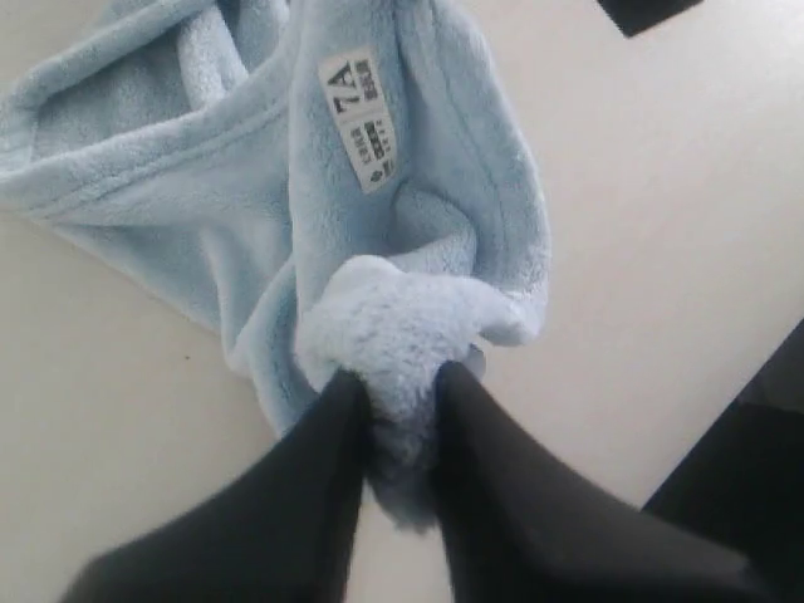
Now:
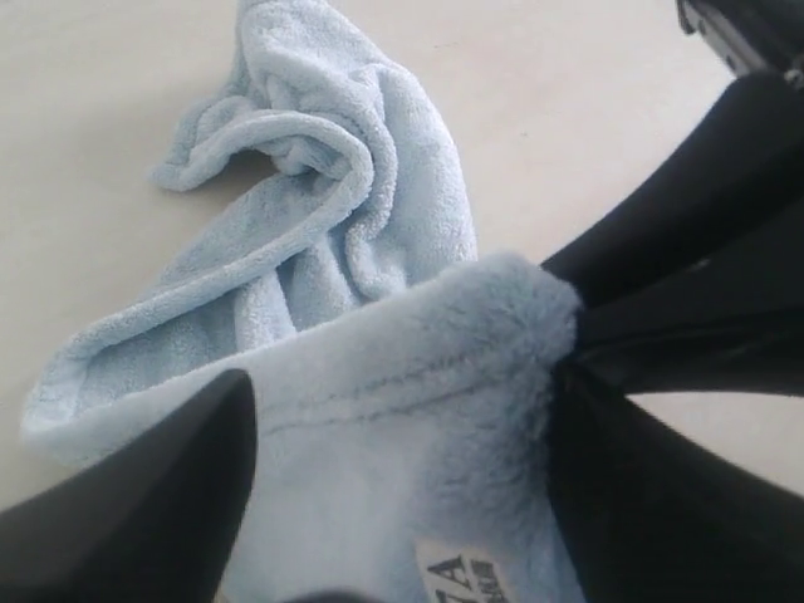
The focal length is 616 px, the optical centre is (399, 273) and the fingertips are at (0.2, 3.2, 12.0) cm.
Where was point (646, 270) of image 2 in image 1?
out of view
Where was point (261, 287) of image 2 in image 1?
[204, 22]
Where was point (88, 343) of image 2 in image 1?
[34, 90]
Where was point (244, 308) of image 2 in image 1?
[187, 45]
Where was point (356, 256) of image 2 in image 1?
out of view
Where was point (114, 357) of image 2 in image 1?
[64, 105]
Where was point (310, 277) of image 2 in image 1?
[257, 13]
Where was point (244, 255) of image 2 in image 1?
out of view
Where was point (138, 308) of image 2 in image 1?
[78, 49]
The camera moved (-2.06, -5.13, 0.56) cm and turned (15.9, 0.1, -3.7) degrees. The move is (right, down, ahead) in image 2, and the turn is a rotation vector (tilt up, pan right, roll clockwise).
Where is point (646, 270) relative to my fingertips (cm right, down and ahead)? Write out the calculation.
In image 1: out of view, so can't triangulate
Estimated depth ≈ 10.9 cm
Right of the camera = (x - centre x) × depth / focal length = (646 - 399) × 10.9 / 616 = 4.4 cm
Down from the camera = (y - centre y) × depth / focal length = (270 - 273) × 10.9 / 616 = -0.1 cm
From the fingertips = (right, down, depth) - fingertips = (4.4, -0.1, 10.9) - (0.2, 3.2, 12.0) = (4.2, -3.3, -1.1) cm
Between the fingers? no
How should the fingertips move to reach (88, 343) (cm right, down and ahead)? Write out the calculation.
In image 1: (34, 90)
Lens distortion: small
Corrected for the turn = (34, 90) rotated by (-15.9, -0.1, 3.7) degrees = (56, 244)
Parallax in y = 244 - 343 = -99 px
Pixels from centre = 244 - 273 = -29 px
Depth = (focal length × move down - pixels from centre × move ahead) / parallax = (616 × (-5.13) - (-29) × 0.56) / (-99) = (-3160.08 - (-16.24)) / (-99) = -3143.84 / (-99) = 31.8 cm
Right of the camera ≈ -15.8 cm
Down from the camera ≈ 3.6 cm
From the fingertips = (right, down, depth) - fingertips = (-15.8, 3.6, 31.8) - (0.2, 3.2, 12.0) = (-16.0, 0.4, 19.8) cm
Between the fingers? no
